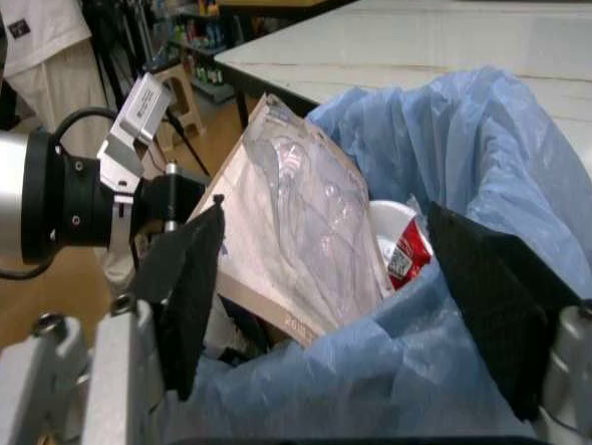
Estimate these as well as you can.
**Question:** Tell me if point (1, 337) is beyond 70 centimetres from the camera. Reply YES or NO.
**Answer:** YES.

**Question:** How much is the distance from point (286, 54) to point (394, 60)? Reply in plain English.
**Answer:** It comes to 27 centimetres.

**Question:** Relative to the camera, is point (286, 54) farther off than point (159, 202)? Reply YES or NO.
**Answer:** YES.

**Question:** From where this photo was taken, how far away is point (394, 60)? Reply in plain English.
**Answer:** 58 centimetres from the camera.

